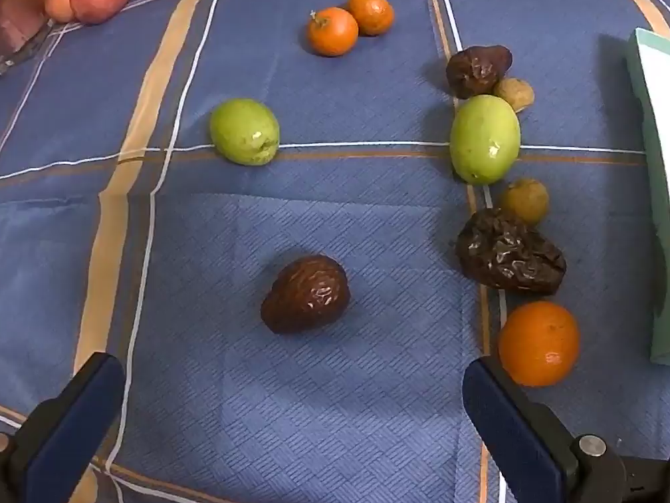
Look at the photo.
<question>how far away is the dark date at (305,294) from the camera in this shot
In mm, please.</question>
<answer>180</answer>
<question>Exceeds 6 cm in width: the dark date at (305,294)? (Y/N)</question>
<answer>N</answer>
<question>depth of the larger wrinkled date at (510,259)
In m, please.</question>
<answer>0.162</answer>
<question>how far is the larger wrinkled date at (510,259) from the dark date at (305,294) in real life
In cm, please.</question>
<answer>9.4</answer>
